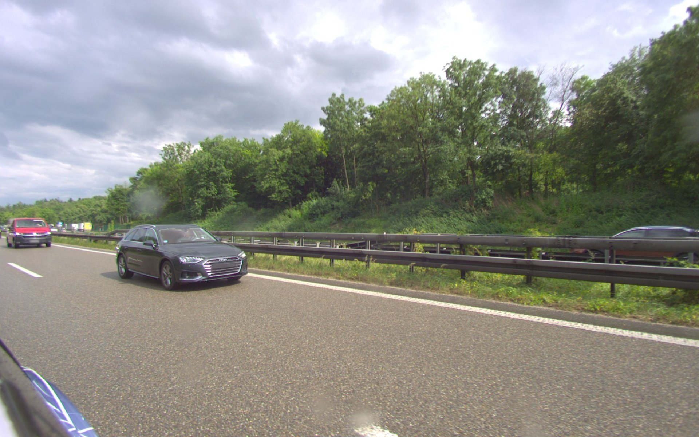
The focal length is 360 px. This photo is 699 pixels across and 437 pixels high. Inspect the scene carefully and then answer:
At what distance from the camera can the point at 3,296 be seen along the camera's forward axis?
7457 millimetres

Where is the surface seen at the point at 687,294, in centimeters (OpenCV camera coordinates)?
(544, 119, 577)

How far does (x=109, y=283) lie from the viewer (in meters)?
9.02

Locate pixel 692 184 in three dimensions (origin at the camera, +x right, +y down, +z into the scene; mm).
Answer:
(25343, -2328, 26414)

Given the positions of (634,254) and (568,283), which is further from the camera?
(634,254)

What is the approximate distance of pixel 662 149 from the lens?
1055 inches

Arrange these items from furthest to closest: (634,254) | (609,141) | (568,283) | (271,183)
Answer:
(271,183)
(609,141)
(634,254)
(568,283)

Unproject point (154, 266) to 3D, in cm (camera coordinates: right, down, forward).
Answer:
(-444, 112, 851)

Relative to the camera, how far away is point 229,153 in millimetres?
69343

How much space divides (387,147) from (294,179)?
59.0 ft

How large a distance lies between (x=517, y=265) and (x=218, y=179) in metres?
67.0

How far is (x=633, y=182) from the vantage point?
29439mm

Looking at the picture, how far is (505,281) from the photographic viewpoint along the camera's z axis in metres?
7.34

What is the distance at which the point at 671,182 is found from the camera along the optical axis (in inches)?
1238

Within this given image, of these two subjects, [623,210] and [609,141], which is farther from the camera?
[609,141]

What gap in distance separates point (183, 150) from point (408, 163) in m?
55.9

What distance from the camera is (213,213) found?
6840 cm

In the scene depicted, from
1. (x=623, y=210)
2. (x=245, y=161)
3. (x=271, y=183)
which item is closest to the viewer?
(x=623, y=210)

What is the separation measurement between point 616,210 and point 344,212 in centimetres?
2699

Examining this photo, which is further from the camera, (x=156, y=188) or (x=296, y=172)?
(x=156, y=188)

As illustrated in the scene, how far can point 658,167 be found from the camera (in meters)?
26.6

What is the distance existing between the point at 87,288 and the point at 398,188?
38127 mm

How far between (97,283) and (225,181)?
2685 inches
